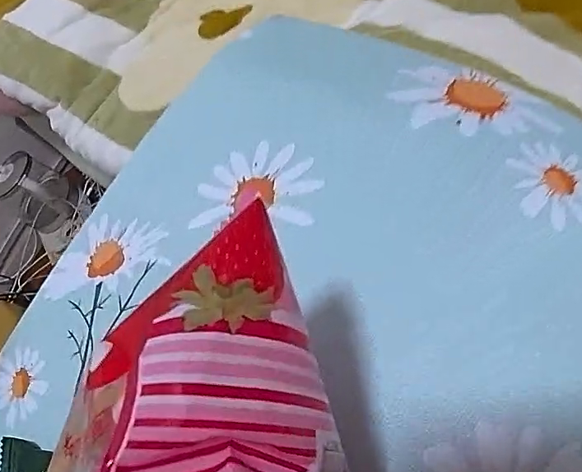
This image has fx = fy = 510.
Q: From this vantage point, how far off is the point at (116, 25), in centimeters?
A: 58.5
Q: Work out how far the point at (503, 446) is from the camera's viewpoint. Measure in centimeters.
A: 12.8
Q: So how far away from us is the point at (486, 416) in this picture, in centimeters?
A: 13.3
